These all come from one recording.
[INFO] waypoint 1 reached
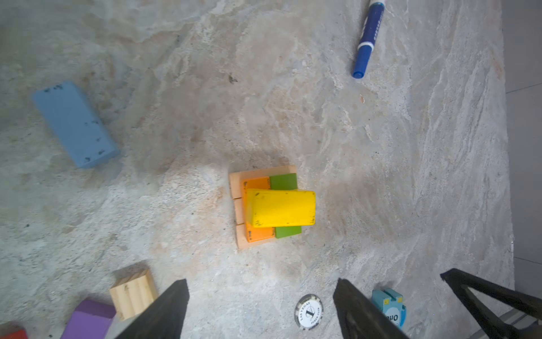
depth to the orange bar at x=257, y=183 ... 18.6 centimeters.
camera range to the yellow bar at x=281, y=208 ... 16.1 centimeters.
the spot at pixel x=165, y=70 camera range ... 18.6 centimeters.
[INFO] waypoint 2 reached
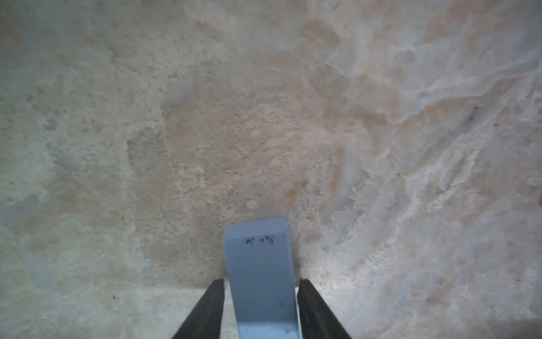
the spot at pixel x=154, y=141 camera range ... 8.6 centimeters.
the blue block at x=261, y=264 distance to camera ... 8.1 centimeters.
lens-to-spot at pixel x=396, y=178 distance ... 9.2 centimeters.
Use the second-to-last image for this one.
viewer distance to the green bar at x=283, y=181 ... 19.4 centimeters.
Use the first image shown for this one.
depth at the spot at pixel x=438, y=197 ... 30.8 centimeters.
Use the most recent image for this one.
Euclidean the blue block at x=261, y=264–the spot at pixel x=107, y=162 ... 8.2 centimeters.
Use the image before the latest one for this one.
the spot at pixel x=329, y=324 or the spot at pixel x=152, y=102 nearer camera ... The spot at pixel x=152, y=102.
